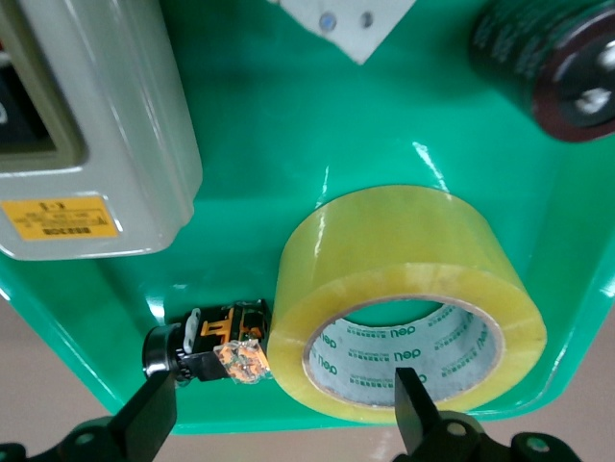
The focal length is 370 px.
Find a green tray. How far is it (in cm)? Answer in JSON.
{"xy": [302, 127], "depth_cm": 14.3}
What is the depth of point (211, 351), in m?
0.184
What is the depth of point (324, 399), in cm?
17.5
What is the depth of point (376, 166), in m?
0.153
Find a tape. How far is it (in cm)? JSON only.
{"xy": [385, 250], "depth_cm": 13.0}
